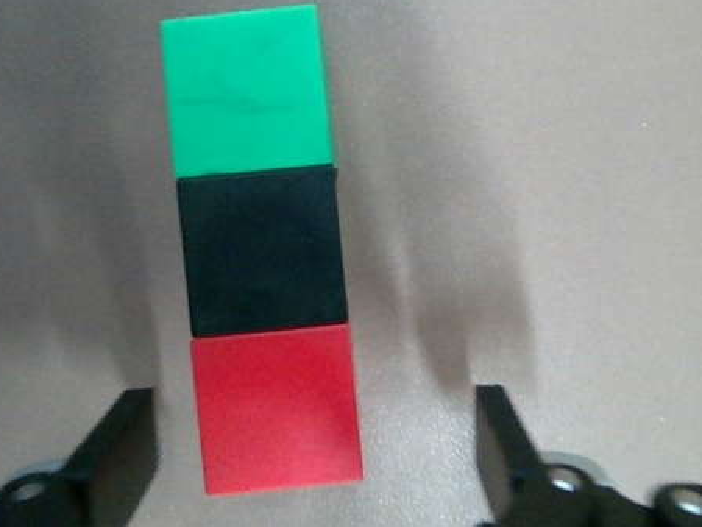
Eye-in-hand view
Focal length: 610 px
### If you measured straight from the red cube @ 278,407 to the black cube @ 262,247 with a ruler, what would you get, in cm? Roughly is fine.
Roughly 3 centimetres.

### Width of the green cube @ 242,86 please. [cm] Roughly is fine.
Roughly 3 centimetres.

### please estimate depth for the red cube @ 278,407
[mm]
Roughly 128 millimetres.

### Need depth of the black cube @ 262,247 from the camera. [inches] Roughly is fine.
Roughly 5 inches.

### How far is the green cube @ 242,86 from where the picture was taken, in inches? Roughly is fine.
Roughly 5 inches.

